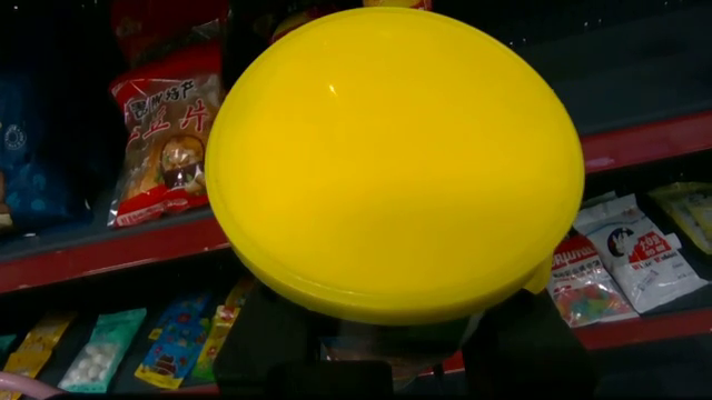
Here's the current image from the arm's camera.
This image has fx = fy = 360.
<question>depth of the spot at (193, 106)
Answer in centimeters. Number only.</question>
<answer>50.6</answer>
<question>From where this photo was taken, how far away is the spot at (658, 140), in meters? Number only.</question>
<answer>0.381</answer>
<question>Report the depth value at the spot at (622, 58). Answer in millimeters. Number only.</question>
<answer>516</answer>
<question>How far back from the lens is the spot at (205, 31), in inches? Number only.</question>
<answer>22.6</answer>
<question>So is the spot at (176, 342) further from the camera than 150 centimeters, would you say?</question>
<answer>No</answer>
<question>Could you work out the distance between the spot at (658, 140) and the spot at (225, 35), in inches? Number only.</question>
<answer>23.8</answer>
